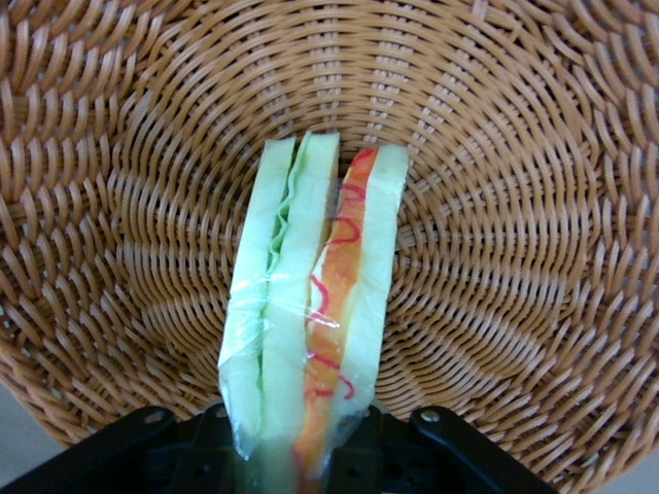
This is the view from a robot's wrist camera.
- Point to a sandwich. If something is missing from the image, reply 'unknown'.
- x=314, y=308
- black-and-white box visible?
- no
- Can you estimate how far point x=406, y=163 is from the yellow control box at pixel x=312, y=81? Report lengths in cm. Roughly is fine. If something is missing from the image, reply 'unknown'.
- unknown
- Need depth of point x=630, y=355 from the camera. Report lengths in cm. Roughly is fine.
- around 17 centimetres
